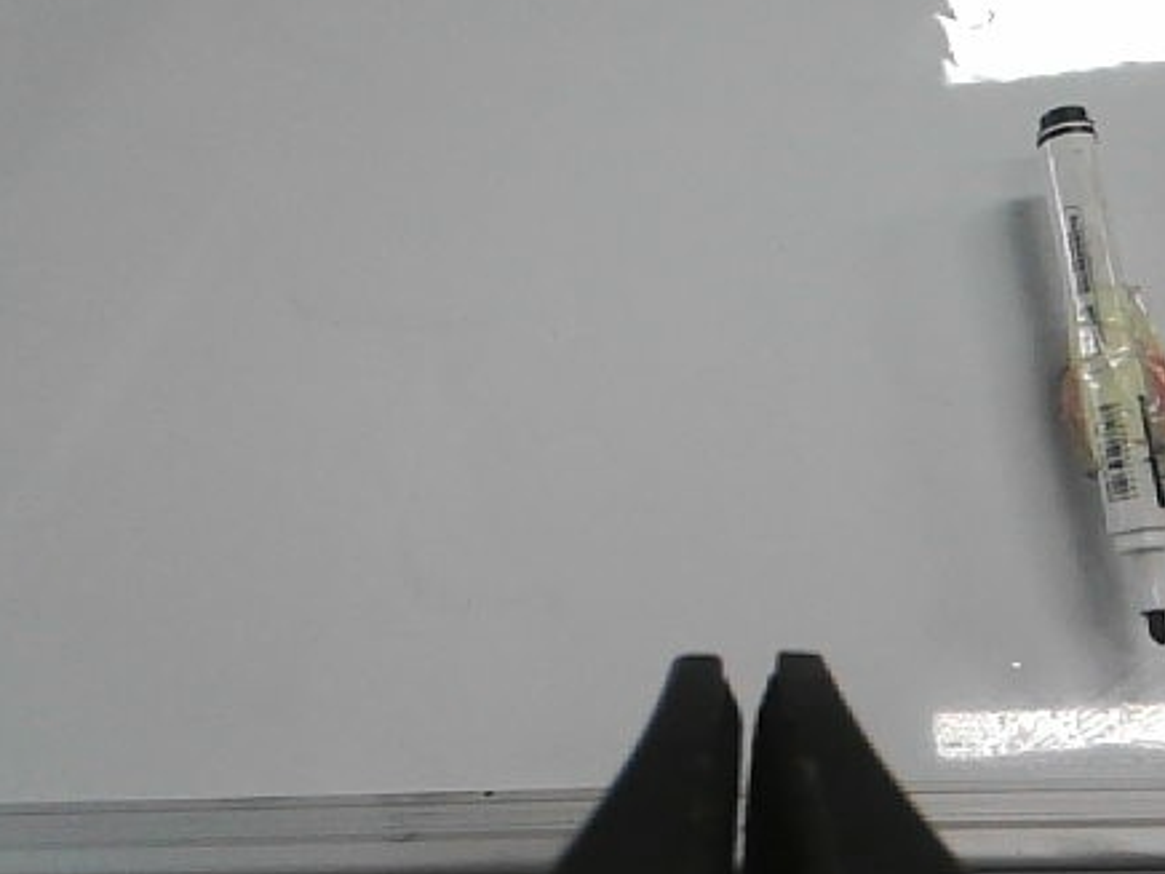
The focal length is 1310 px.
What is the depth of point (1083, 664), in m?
0.322
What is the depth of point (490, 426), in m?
0.352
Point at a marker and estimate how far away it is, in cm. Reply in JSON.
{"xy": [1123, 402], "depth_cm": 31.9}
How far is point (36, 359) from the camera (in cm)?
36.8
